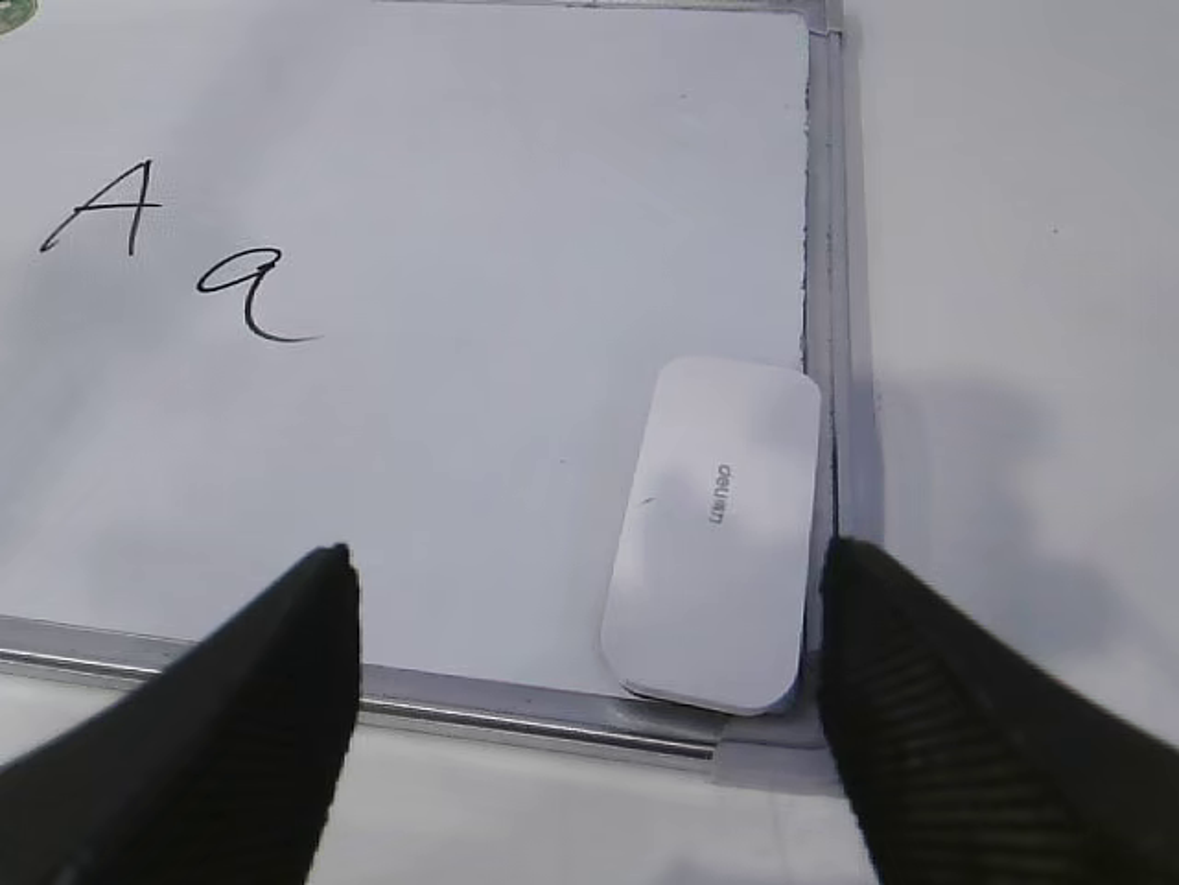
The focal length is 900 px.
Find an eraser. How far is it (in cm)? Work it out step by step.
Location: (719, 531)
Edges: (624, 518), (810, 549)
Size in pixels = √((810 − 624)² + (549 − 518)²) = 189 px
Physical size ≈ 6.2 cm
Depth = focal length × physical size / size in pixels = 900 × 6.2 / 189 = 29.5 cm
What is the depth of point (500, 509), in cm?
34.8
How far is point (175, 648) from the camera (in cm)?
32.2
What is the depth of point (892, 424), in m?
0.366
